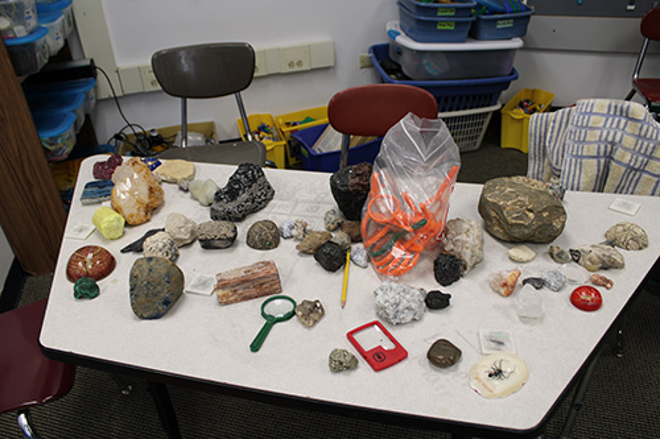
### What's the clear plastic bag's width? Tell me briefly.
Probably around 0.16m.

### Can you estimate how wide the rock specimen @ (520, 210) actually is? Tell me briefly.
The rock specimen @ (520, 210): about 0.14m.

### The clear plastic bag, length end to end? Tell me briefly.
0.34m.

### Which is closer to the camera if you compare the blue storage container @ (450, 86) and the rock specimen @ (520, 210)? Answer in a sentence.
The rock specimen is closer.

